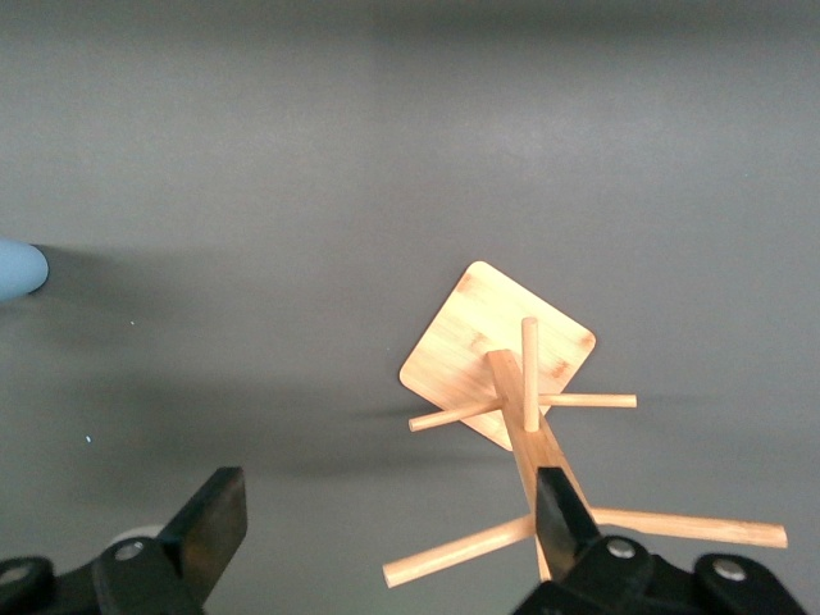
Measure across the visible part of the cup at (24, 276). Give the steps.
True size ≈ 5.5 cm
Edge pixels: (24, 244), (24, 295)
Size in the image = 295 − 244 = 51 px
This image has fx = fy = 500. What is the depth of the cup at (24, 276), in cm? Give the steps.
Depth = focal length × true size ÷ size in the image = 500 × 5.5 ÷ 51 = 53.9 cm
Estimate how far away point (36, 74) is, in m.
0.53
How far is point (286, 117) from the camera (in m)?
0.53
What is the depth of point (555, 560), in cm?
12.7
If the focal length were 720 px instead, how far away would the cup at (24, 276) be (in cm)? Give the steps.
Depth = focal length × true size ÷ size in the image = 720 × 5.5 ÷ 51 = 77.6 cm
